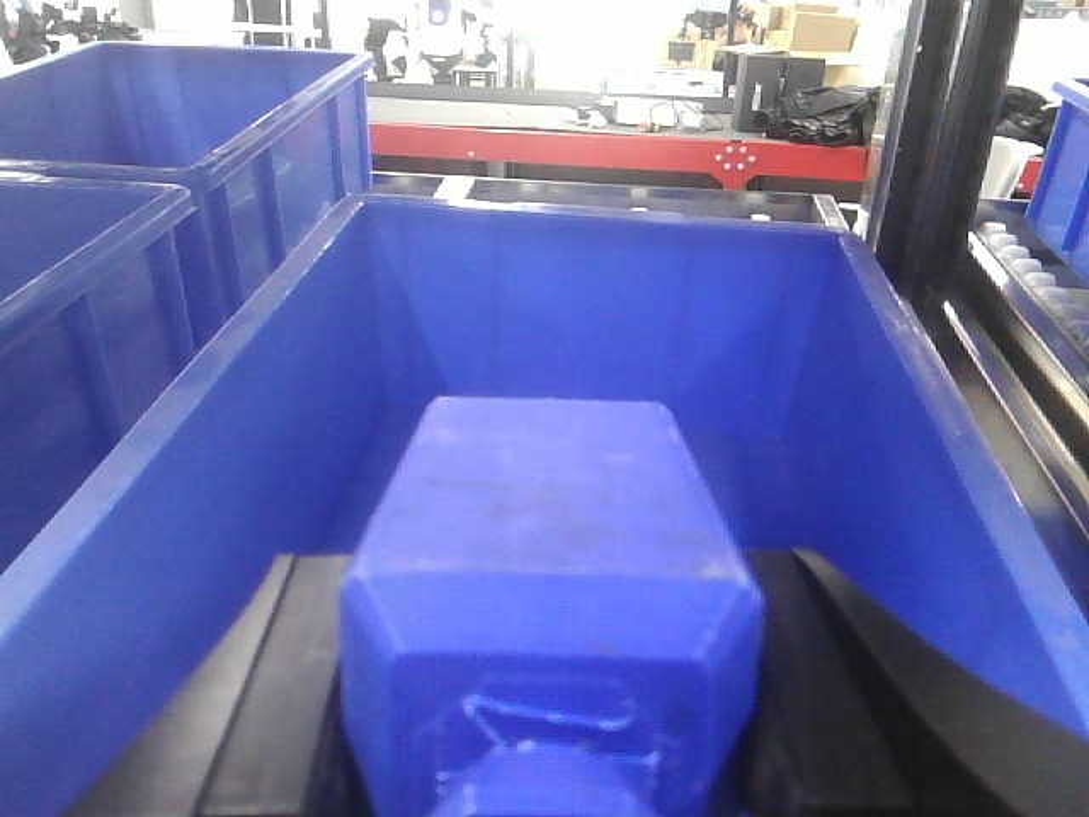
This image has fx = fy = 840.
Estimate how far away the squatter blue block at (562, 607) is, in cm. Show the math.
Physical size ≈ 3.8 cm
Endpoints: (344, 607), (761, 607)
Size in the image = 761 − 344 = 417 px
Depth = focal length × physical size ÷ size in the image = 840 × 3.8 ÷ 417 = 7.7 cm
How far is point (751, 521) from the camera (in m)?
0.559
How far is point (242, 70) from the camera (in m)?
0.966
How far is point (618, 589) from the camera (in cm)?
7.7
